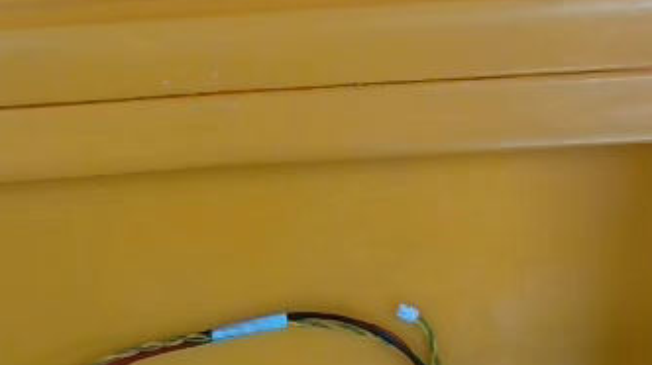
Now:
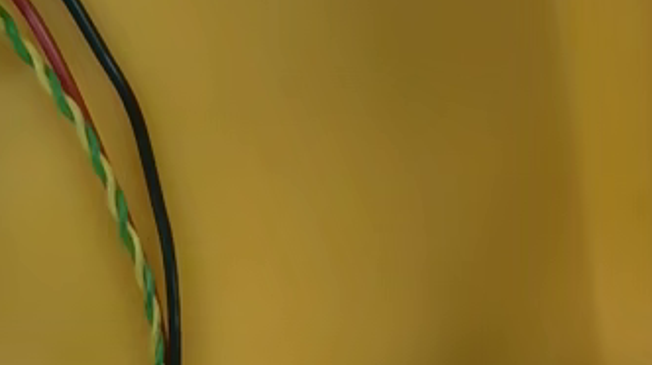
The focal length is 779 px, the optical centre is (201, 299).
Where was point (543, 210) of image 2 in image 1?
out of view
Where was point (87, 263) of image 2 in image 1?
out of view
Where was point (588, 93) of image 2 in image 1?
out of view
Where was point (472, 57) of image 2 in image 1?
out of view
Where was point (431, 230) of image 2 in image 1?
out of view
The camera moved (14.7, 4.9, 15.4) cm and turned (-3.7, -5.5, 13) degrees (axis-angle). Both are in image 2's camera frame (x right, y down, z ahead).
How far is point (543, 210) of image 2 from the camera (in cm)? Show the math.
Match in image 1: out of view, so can't triangulate
Depth ≈ 11.3 cm
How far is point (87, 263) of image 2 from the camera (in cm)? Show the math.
Match in image 1: out of view, so can't triangulate
Depth ≈ 11.5 cm
